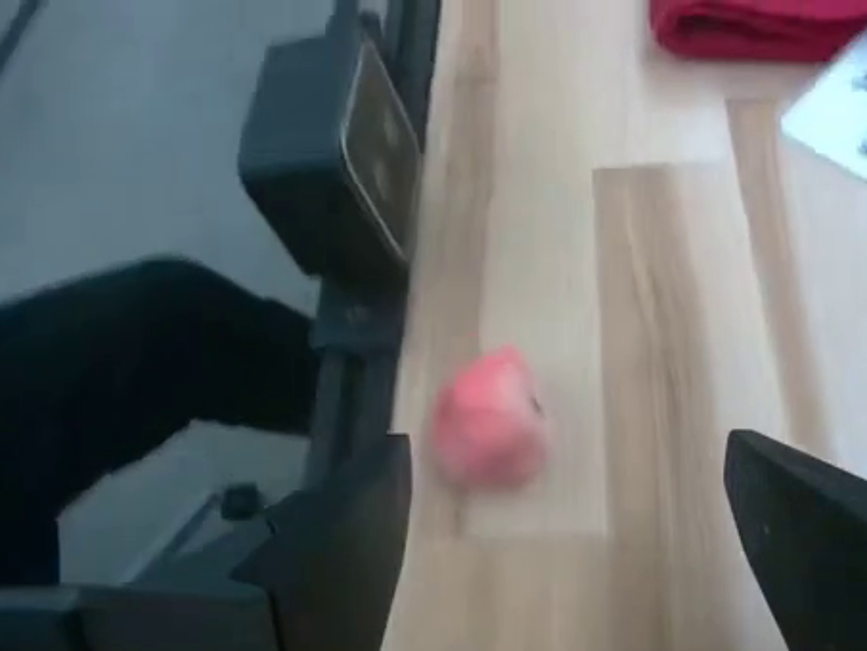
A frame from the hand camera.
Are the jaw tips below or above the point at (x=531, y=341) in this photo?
below
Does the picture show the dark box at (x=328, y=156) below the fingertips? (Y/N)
N
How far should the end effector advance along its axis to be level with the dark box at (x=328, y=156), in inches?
around 1.7 in
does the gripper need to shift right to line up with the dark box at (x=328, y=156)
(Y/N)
N
